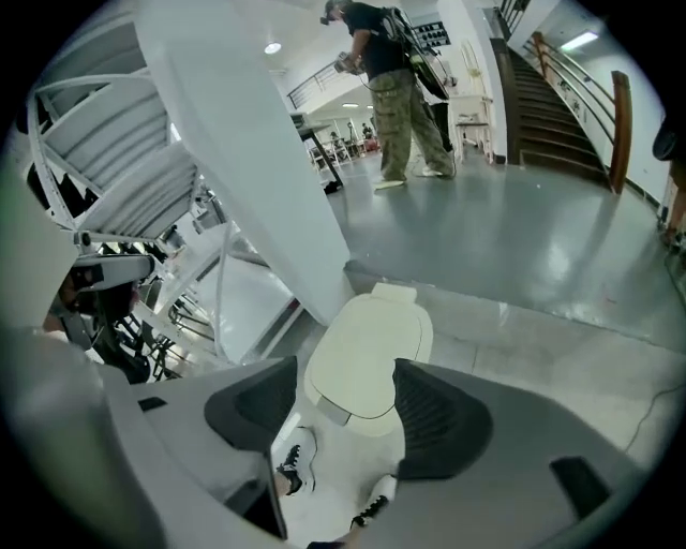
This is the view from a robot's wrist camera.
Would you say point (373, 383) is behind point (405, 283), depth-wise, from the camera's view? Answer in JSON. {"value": false}
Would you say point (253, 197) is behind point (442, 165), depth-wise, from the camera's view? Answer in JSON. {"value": false}
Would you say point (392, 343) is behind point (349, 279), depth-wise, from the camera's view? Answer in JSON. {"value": false}
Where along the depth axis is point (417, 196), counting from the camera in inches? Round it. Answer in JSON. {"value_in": 39}
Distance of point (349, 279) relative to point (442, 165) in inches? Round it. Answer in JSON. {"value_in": 50}
